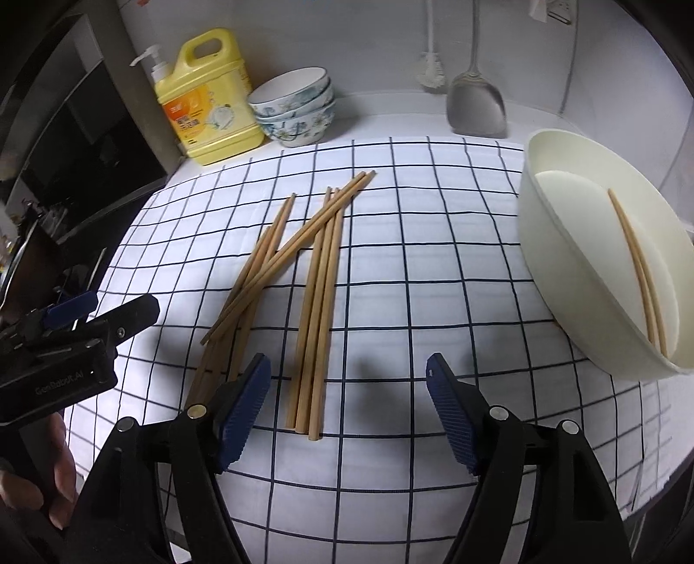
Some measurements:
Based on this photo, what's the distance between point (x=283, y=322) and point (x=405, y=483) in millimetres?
151
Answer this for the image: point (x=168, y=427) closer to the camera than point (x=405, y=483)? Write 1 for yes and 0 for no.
1
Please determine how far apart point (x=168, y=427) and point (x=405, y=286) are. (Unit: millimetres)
186
